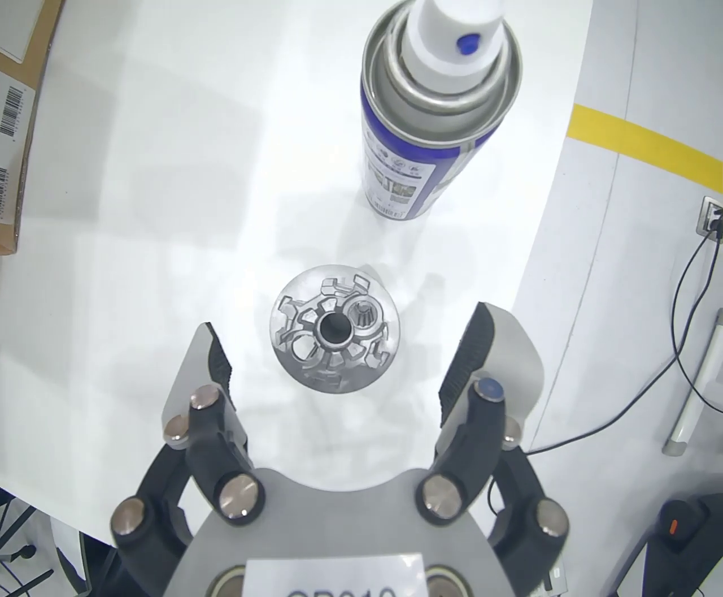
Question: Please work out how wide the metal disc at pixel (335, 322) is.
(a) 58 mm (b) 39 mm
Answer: a

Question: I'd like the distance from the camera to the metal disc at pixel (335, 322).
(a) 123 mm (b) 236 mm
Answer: a

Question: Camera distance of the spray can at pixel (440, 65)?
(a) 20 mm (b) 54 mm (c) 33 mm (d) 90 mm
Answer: b

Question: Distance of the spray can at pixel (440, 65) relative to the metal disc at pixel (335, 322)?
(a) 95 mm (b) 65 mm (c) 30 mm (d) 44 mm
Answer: a

